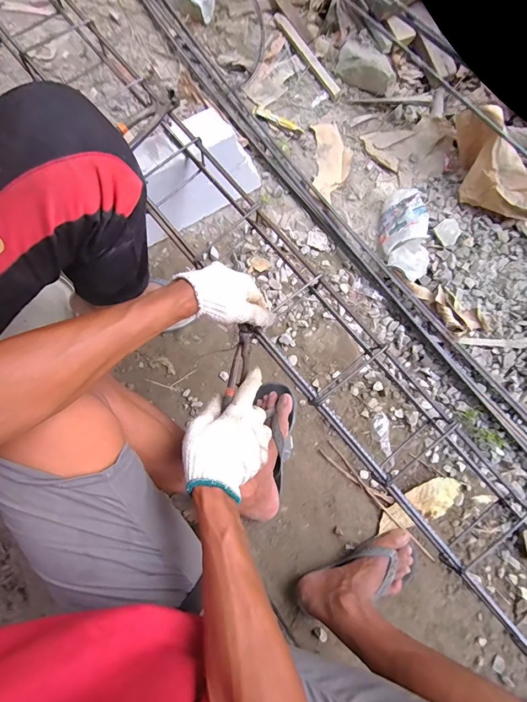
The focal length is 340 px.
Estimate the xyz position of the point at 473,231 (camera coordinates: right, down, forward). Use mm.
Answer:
(480, -272, 766)

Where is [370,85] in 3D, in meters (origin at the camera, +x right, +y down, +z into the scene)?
(0.274, -0.678, 0.858)

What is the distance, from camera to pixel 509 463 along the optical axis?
706 millimetres

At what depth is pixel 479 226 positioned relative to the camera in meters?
0.768

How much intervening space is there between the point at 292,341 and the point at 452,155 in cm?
60.5

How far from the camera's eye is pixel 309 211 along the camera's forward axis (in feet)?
2.661

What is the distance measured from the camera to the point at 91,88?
0.867 m

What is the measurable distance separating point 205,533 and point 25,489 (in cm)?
19.4

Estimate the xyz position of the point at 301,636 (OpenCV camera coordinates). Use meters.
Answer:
(0.075, 0.560, 0.658)

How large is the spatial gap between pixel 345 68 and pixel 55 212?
909 millimetres

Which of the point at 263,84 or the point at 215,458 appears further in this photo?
the point at 263,84

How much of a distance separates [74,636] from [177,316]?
0.298 meters

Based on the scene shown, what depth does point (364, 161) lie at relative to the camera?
0.842 m

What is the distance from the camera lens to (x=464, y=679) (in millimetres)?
412

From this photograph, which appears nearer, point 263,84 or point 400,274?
point 400,274

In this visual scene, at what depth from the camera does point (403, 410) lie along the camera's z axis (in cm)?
74.6

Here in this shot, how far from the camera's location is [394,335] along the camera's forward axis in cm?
76.1

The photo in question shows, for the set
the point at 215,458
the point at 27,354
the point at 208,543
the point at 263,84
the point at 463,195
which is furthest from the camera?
the point at 263,84

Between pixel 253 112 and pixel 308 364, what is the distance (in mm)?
665

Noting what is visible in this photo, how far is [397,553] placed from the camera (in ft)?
2.156

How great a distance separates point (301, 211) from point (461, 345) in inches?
18.73

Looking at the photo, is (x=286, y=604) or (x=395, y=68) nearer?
(x=286, y=604)

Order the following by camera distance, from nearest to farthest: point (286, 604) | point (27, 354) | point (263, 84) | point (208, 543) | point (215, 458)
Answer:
point (27, 354) < point (208, 543) < point (215, 458) < point (286, 604) < point (263, 84)
